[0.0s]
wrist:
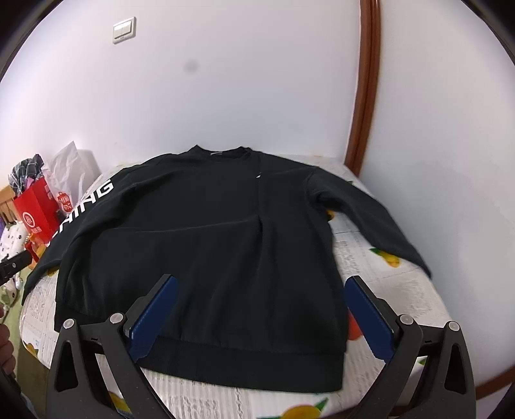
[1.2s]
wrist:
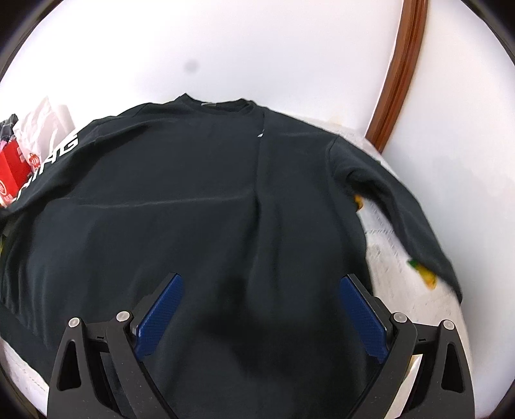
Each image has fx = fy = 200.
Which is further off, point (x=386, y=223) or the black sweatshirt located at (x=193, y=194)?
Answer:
point (x=386, y=223)
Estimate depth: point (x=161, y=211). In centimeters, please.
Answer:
~18.0 cm
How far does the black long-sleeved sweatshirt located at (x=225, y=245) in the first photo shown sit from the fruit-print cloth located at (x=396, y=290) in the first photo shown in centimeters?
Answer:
~31.2 cm
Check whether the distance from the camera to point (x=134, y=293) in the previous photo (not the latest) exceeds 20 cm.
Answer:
yes
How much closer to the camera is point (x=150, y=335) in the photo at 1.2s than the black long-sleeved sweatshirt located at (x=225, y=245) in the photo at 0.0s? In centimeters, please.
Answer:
26.1 cm
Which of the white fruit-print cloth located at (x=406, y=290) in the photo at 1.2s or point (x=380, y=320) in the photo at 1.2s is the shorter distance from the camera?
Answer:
point (x=380, y=320) in the photo at 1.2s
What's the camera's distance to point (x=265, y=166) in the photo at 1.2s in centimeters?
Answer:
~25.6 cm
